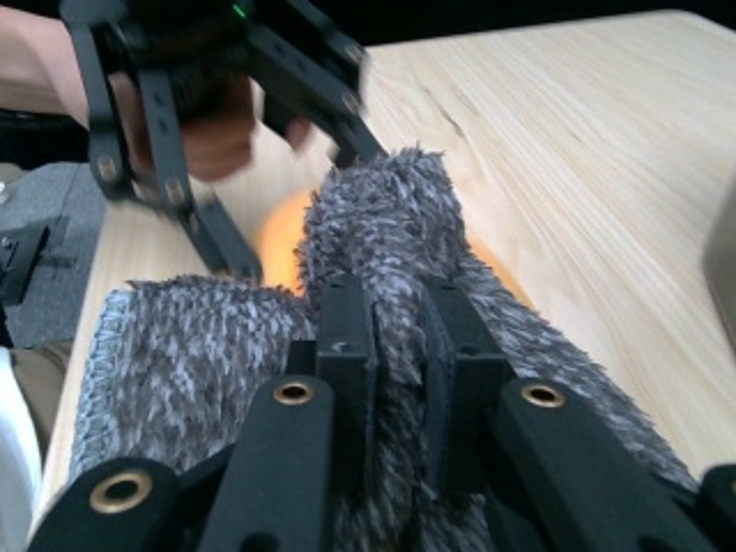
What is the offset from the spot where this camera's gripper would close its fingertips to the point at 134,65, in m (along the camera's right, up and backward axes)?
(-0.083, 0.080, -0.056)

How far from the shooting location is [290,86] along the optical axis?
187 mm

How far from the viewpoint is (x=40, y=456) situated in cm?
28.7

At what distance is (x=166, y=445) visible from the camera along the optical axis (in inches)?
2.81

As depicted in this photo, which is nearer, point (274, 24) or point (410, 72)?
point (274, 24)

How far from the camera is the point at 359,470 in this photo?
0.071 metres

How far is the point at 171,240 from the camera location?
0.307 m

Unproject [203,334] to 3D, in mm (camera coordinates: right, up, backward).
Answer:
(-28, -10, -82)

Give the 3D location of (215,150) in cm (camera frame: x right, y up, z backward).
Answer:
(-6.8, 5.6, -21.8)

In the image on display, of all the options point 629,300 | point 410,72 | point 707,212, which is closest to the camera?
point 629,300

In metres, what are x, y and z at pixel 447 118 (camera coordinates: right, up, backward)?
(0.064, 0.129, -0.412)

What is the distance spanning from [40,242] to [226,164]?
54.24 inches

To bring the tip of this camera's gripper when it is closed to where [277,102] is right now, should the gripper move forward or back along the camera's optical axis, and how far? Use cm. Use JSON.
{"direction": "forward", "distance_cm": 9.7}

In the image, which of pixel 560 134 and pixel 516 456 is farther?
pixel 560 134

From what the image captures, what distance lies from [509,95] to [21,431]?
1.451 ft

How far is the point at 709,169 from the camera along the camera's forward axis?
0.352m

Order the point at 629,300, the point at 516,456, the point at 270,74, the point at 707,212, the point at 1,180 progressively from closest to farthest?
the point at 516,456
the point at 270,74
the point at 629,300
the point at 707,212
the point at 1,180

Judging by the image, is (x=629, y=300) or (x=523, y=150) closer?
(x=629, y=300)

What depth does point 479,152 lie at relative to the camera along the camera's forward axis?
37.3cm

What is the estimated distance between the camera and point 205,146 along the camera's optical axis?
21.4 cm

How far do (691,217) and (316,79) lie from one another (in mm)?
255

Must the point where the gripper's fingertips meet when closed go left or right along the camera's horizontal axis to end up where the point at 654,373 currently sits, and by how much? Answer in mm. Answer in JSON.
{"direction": "right", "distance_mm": 128}

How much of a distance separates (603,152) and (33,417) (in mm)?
425

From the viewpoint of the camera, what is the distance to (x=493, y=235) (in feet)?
0.999

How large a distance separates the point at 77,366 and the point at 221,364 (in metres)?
0.201

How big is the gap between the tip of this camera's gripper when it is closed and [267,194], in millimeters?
247

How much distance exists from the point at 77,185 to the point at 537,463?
1.803 meters
